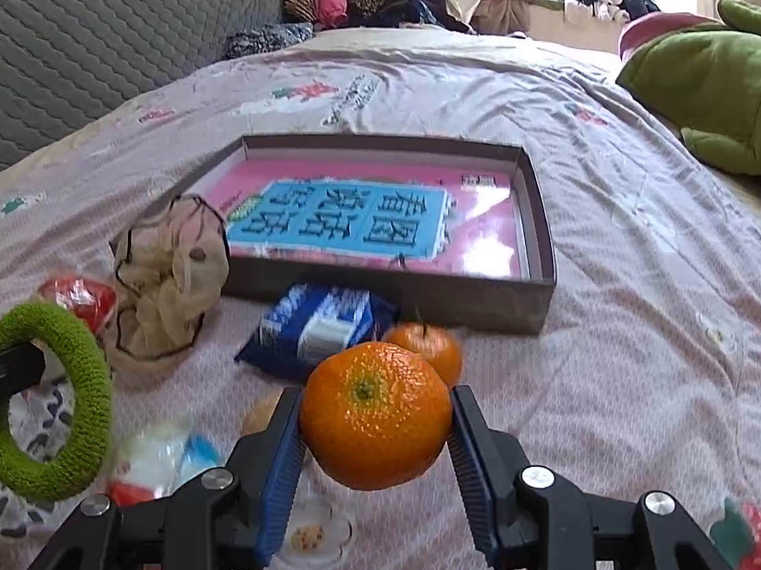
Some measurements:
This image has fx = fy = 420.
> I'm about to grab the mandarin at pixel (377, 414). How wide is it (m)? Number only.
0.04
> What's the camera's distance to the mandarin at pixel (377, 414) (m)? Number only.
0.09
